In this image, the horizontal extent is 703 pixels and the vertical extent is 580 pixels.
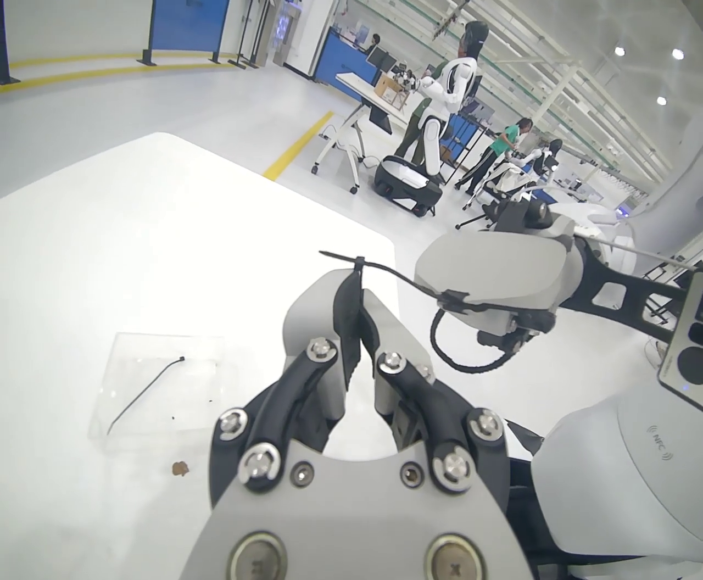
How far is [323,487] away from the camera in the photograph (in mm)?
56

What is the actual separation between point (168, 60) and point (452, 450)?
4.184 metres

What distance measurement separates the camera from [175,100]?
221.1 cm

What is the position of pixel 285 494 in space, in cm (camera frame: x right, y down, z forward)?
(-1.5, 4.4, 5.5)

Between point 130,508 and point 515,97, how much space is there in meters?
6.655

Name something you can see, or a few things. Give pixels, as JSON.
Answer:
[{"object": "strap", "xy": [406, 281]}]

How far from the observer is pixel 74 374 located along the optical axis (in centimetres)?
22.4

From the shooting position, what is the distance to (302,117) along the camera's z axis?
134.53 inches

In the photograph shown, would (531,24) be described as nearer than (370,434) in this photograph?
No

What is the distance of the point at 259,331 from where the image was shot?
0.347m

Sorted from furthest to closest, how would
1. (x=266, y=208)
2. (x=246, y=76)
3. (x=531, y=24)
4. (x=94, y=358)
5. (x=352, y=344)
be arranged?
(x=531, y=24)
(x=246, y=76)
(x=266, y=208)
(x=94, y=358)
(x=352, y=344)

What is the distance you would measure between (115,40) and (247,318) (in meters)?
3.384

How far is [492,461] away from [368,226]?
2.279 m

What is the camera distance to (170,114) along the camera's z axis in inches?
79.28

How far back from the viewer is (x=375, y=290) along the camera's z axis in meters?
0.526

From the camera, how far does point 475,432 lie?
0.068 metres

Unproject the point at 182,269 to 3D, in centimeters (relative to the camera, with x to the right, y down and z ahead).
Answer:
(-23.9, -2.9, 35.2)

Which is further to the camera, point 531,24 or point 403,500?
point 531,24
